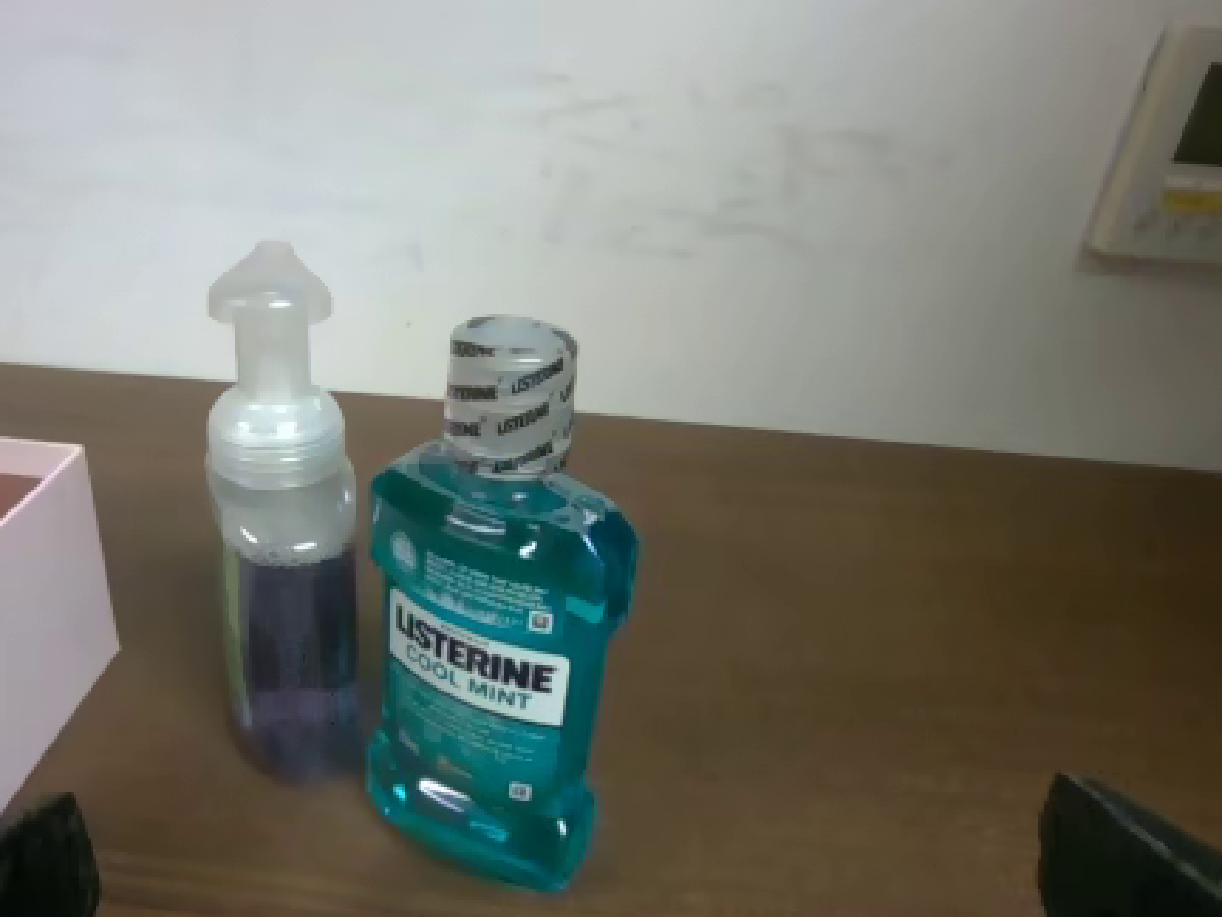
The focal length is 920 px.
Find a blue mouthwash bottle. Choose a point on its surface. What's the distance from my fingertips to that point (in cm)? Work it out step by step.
Where the fingertips would meet: pixel (530, 844), depth ≈ 9.5 cm
Blue mouthwash bottle: pixel (504, 550), depth ≈ 23.0 cm
Forward = object depth - fingertip depth = 23.0 - 9.5 = 13.5 cm
Right of the fingertips ≈ -0.7 cm
Down from the fingertips ≈ -2.4 cm
Straight-line distance = √(forward² + right² + down²) = √(13.5² + (-0.7)² + (-2.4)²) = 13.7 cm
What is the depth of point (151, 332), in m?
0.613
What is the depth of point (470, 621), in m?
0.242
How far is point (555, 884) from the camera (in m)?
0.284
